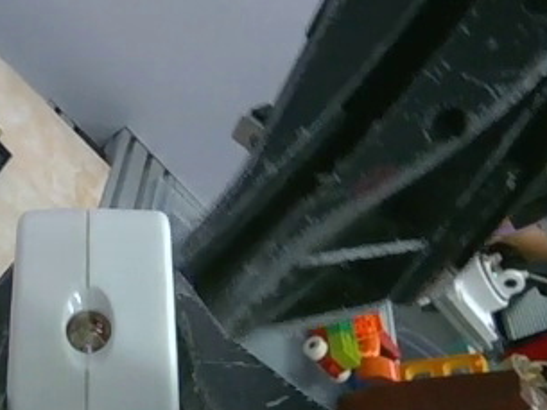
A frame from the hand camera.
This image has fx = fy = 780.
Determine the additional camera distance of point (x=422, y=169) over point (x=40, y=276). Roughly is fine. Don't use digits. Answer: Ninety-four millimetres.
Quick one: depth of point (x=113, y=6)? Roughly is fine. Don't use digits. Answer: Seven hundred seventy-six millimetres.
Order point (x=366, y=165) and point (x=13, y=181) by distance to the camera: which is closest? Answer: Point (x=366, y=165).
